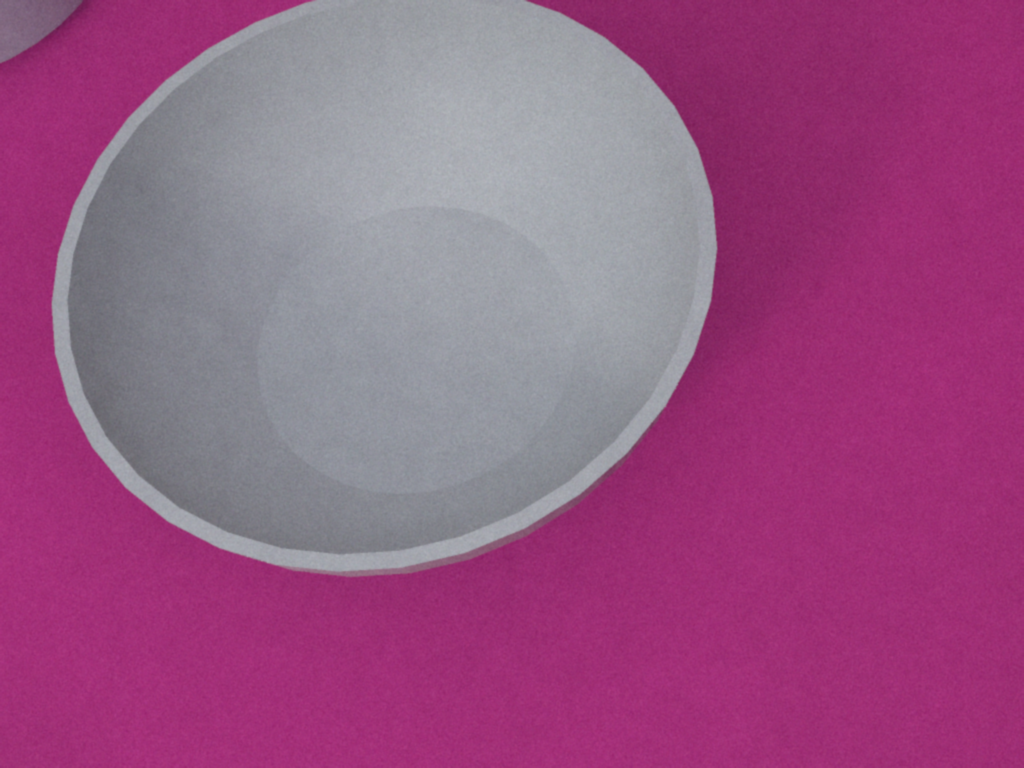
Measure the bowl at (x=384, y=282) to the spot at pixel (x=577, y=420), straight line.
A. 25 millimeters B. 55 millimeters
B
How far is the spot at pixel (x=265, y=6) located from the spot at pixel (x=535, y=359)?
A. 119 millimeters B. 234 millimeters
A
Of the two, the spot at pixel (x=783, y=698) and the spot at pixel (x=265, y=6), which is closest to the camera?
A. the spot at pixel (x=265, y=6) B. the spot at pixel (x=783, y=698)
B
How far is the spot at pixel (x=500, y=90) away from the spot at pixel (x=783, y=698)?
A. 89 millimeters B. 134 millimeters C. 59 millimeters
B
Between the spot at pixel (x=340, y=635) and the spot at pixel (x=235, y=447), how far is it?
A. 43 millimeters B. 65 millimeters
A
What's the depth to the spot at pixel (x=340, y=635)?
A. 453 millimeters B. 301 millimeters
B
